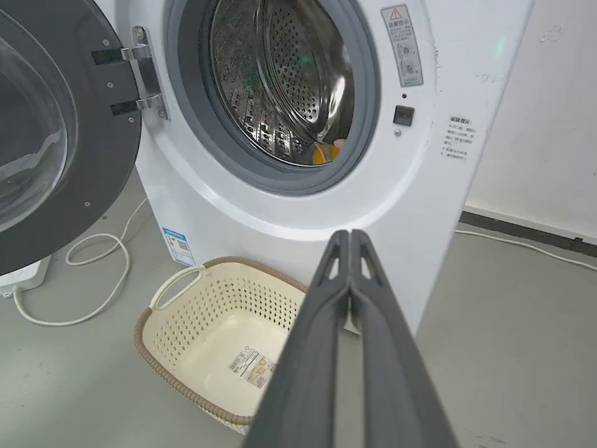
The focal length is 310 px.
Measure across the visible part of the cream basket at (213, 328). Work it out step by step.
Actual size ≈ 25.8 cm
Opposite edges: (183, 394), (246, 260)
Size in pixels = sqrt((246 - 183)^2 + (394 - 260)^2) = 148 px
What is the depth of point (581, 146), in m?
0.747
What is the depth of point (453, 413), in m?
0.540
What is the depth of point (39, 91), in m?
0.327
